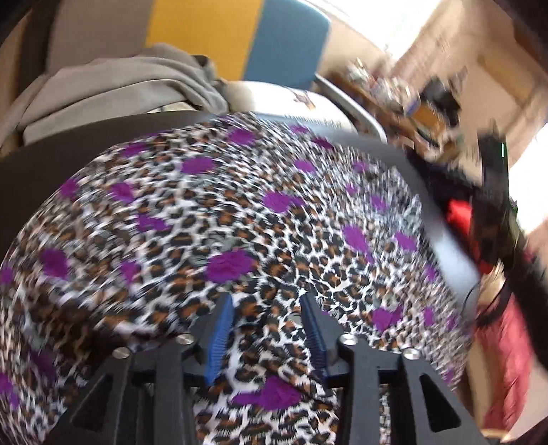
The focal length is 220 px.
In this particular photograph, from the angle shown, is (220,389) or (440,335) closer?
(220,389)

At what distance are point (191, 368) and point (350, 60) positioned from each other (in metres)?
1.666

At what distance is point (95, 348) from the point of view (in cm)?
8.4

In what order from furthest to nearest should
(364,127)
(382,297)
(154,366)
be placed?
(364,127)
(382,297)
(154,366)

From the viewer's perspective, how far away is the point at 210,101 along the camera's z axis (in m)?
0.549

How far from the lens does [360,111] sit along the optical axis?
2.407ft

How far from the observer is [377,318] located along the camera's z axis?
0.588 feet

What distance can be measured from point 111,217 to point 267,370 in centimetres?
16.6

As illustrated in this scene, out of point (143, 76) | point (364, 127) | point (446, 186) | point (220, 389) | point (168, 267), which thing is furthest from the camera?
point (364, 127)

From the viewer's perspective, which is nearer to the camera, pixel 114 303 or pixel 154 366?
pixel 154 366

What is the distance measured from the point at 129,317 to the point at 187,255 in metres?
0.061

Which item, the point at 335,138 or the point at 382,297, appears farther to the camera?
the point at 335,138

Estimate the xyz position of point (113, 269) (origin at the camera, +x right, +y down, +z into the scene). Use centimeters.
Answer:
(-11.0, 3.0, 11.9)

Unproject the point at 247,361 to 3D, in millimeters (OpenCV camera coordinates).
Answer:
(-16, 89, 119)

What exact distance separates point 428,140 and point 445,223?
4.822ft

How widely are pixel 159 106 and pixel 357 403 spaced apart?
59.4 centimetres

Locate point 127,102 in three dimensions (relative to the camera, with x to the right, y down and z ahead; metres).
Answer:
(-0.324, -0.279, 0.354)

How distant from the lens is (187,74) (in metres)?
0.486

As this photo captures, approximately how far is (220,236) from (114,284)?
3.47 inches

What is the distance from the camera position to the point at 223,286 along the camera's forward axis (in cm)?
14.3

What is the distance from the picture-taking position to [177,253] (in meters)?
0.146

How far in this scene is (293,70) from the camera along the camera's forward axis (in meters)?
0.784

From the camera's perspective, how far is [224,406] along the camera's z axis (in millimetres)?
95
